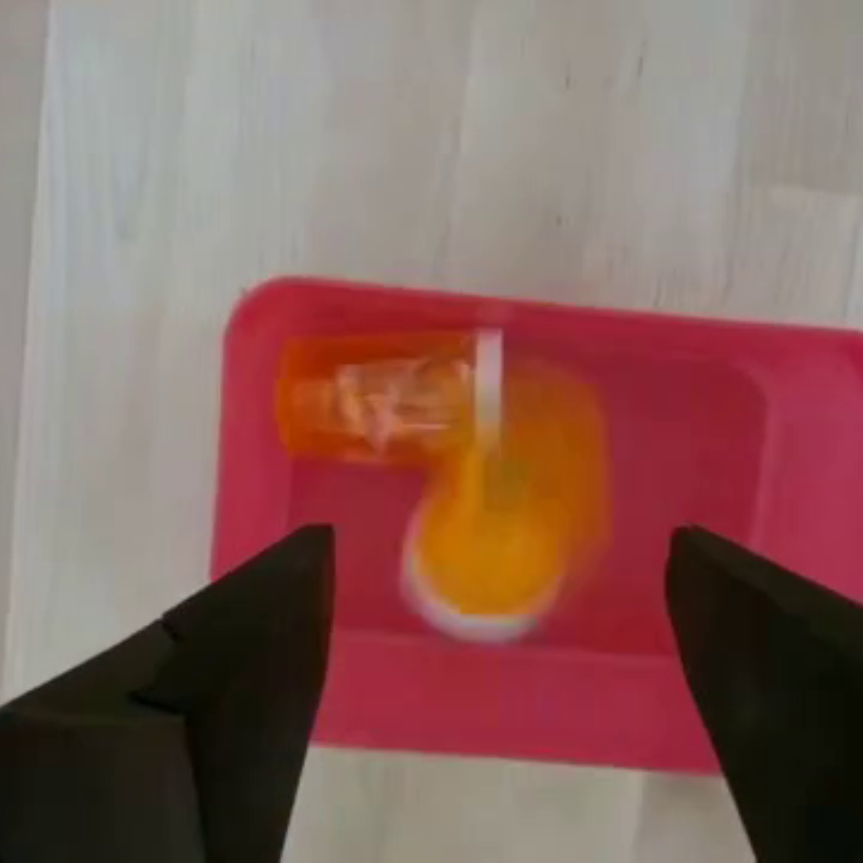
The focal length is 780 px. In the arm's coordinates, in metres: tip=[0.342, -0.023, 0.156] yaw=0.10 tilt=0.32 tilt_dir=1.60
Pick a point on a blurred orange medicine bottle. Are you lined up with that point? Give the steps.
Blurred orange medicine bottle: at (507, 509)
Where the gripper would land: (451, 486)
Error right in the picture ≈ 0.020 m
Error up in the picture ≈ -0.009 m
Picture right, in the arm's axes = (cos(yaw), sin(yaw)) = (cos(0.10), sin(0.10)) = (0.995, 0.100)
Picture up, in the arm's axes = (-sin(yaw), cos(yaw)) = (-0.100, 0.995)
Move = error right × picture right + error up × picture up = 0.020 × (0.995, 0.100) + (-0.009) × (-0.100, 0.995) = (0.021, -0.007) m
Goal = tip + move = (0.342, -0.023) + (0.021, -0.007) = (0.363, -0.030) m
Length of the move = √(0.021² + (-0.007)²) = 0.022 m
Lined up (within 0.02 m)? 0.022 ≥ 0.02, so no
